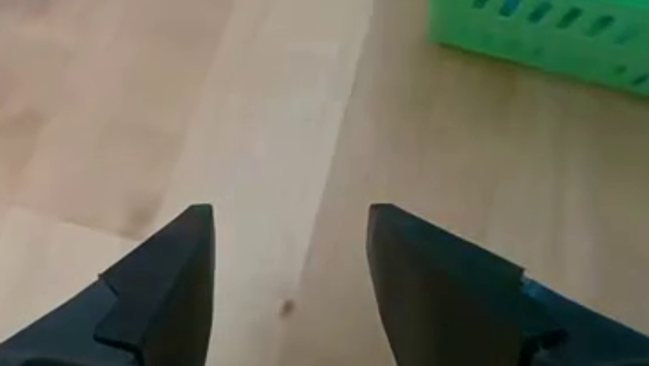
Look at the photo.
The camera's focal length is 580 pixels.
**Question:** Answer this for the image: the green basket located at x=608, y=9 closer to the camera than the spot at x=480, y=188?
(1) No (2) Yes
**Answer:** 2

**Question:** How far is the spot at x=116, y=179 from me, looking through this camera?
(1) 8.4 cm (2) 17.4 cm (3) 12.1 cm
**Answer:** 2

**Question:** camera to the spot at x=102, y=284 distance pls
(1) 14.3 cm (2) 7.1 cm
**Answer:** 2

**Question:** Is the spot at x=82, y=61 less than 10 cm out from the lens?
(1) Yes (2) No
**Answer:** 2

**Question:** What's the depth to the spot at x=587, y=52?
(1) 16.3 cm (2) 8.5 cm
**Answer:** 1

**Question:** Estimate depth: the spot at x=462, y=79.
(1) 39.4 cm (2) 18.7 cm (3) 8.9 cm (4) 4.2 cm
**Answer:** 2

